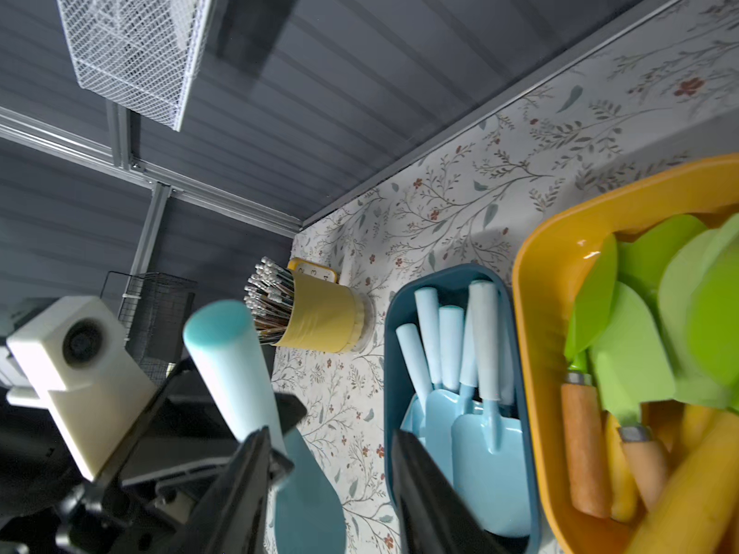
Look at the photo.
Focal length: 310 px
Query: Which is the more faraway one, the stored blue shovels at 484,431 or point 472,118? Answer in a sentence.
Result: Of the stored blue shovels at 484,431 and point 472,118, the more remote from the camera is point 472,118.
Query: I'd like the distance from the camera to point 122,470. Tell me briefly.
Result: The distance from the camera to point 122,470 is 131 millimetres.
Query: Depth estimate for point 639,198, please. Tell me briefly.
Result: The z-distance from the camera to point 639,198 is 248 millimetres.
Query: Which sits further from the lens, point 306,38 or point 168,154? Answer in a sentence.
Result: Comparing point 306,38 and point 168,154, the more distant object is point 168,154.
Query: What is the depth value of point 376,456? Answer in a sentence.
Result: Relative to the camera, point 376,456 sits at a depth of 464 millimetres.
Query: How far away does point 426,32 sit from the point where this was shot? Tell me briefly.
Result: Along the camera's viewing axis, point 426,32 is 394 millimetres out.
